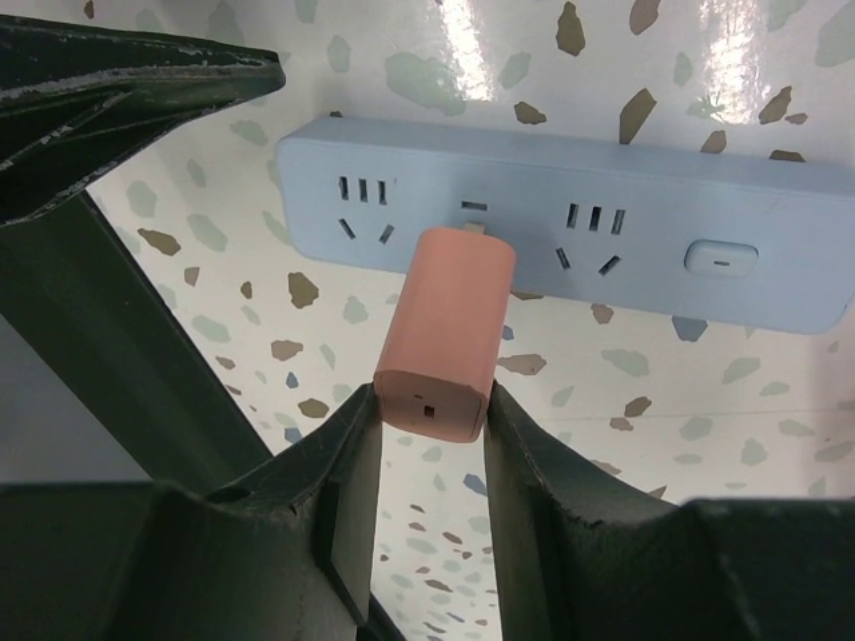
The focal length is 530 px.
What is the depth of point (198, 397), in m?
0.299
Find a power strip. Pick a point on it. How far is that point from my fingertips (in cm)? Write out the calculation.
Where the fingertips would meet: at (433, 392), depth ≈ 14.9 cm
Power strip: at (728, 239), depth ≈ 14.2 cm
Forward = object depth − fingertip depth = 14.2 − 14.9 = -0.7 cm
Right of the fingertips ≈ 8.1 cm
Down from the fingertips ≈ -4.2 cm
Total distance = √(forward² + right² + down²) = √((-0.7)² + 8.1² + (-4.2)²) = 9.2 cm
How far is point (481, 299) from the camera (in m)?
0.126
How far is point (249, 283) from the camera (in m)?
0.237
